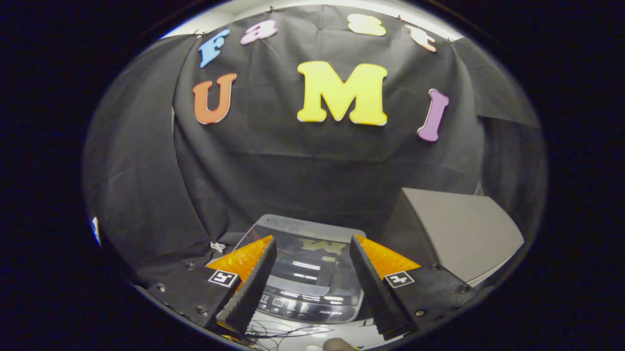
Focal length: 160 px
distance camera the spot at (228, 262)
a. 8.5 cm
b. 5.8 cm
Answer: a.
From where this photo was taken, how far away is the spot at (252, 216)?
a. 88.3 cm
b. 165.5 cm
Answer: a.
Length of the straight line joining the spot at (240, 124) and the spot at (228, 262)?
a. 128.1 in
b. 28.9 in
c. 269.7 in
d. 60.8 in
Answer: b.
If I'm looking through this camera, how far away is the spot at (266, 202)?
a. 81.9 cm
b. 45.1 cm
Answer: a.
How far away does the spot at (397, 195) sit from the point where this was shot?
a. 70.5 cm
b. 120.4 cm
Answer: a.
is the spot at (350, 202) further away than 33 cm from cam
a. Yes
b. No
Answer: a.
